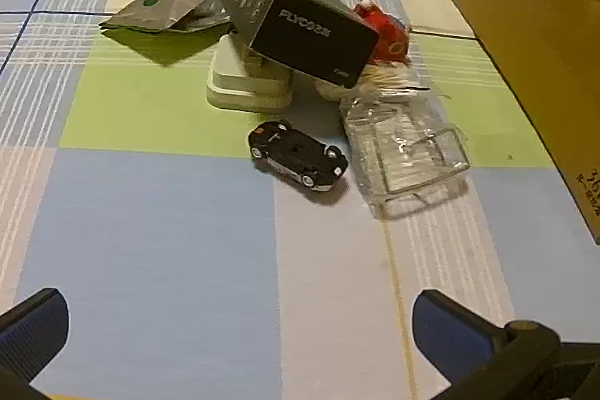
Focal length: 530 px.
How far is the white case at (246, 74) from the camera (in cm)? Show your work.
Actual size ≈ 6.1 cm
Edge pixels: (209, 67), (293, 83)
Apparent size = √((293 − 209)² + (83 − 67)²) = 86 px
Distance = focal length × actual size ÷ apparent size = 530 × 6.1 ÷ 86 = 37.6 cm
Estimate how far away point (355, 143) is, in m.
0.345
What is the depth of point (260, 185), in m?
0.342
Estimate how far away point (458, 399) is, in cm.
6.9
